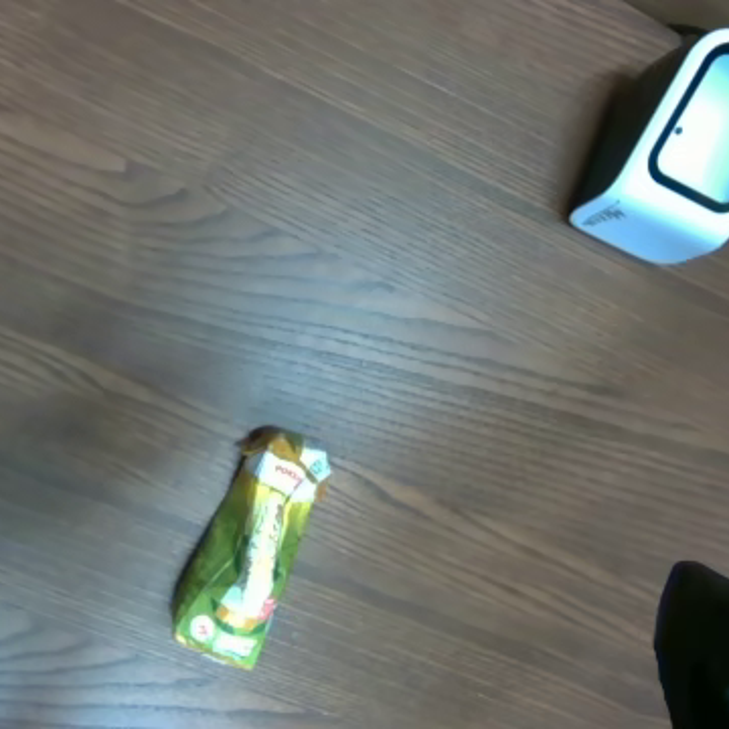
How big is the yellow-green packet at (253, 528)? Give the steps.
Physical span ≈ 13.6 cm
Opposite edges: (206, 652), (291, 433)
Apparent span = √((291 − 206)² + (652 − 433)²) = 235 px
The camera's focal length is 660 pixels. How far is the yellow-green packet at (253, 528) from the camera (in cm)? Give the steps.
Depth = focal length × physical span / apparent span = 660 × 13.6 / 235 = 38.2 cm
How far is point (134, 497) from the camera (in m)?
0.410
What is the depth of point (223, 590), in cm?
38.0
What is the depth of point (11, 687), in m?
0.400
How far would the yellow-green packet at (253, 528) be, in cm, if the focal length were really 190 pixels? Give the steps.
Depth = focal length × physical span / apparent span = 190 × 13.6 / 235 = 11.0 cm
